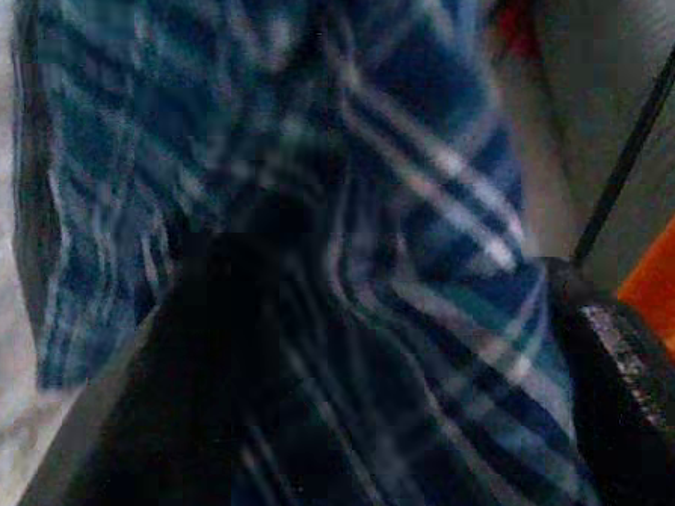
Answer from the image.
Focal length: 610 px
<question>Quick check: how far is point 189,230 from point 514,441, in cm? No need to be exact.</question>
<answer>5 centimetres</answer>
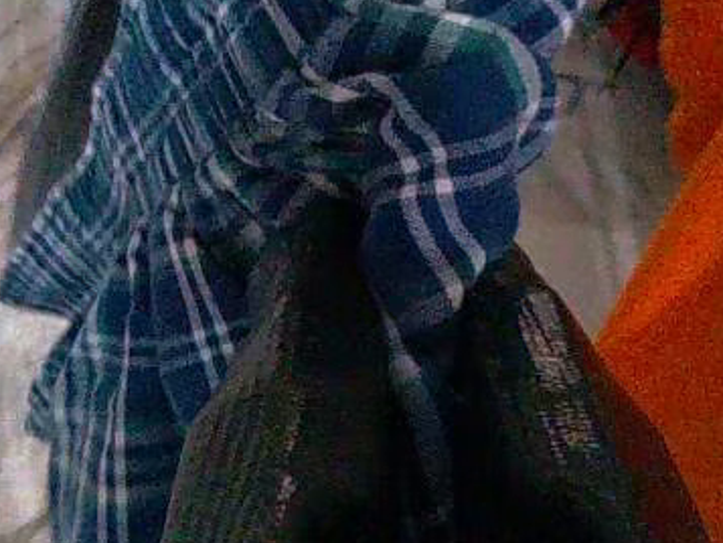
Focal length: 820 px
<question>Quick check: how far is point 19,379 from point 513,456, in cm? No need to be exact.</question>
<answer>84 centimetres</answer>
